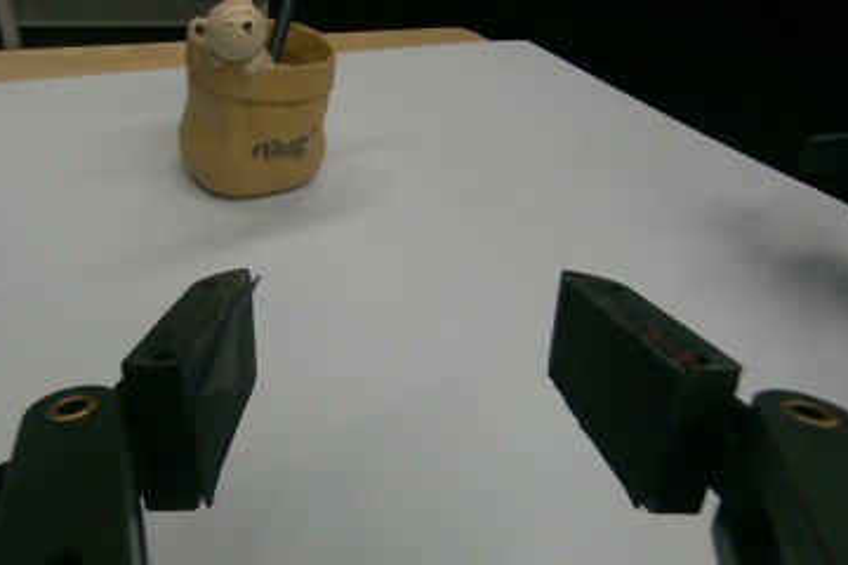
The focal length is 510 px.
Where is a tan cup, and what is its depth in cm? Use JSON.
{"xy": [253, 116], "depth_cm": 26.1}
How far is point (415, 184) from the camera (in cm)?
34.5
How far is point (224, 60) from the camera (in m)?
0.24
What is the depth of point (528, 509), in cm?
19.1
